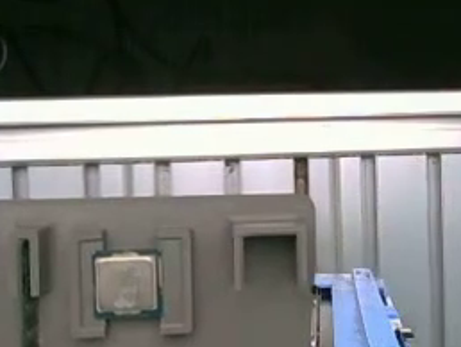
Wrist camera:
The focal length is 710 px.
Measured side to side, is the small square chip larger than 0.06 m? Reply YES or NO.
NO
